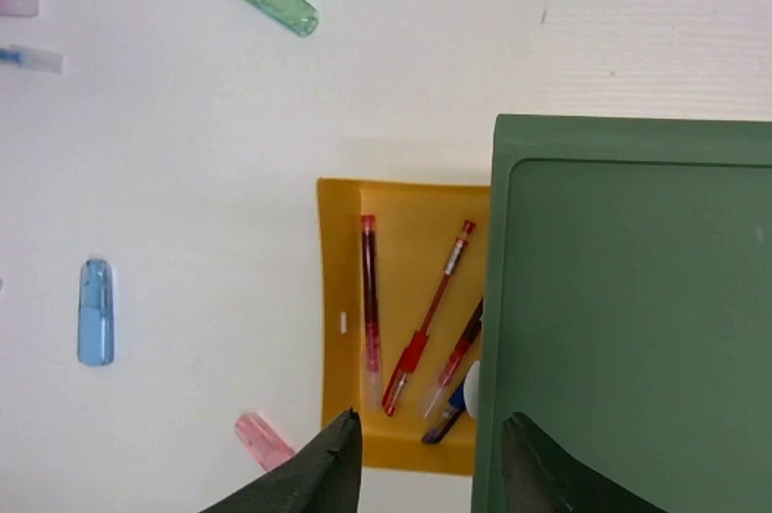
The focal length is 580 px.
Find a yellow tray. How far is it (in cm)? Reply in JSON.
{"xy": [420, 217], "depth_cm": 39.8}
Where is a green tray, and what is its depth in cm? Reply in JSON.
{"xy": [693, 309], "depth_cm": 17.3}
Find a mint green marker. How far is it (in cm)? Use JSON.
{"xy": [300, 19], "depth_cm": 38.6}
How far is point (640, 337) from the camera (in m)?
0.177
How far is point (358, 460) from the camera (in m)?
0.136
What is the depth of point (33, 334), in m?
0.478
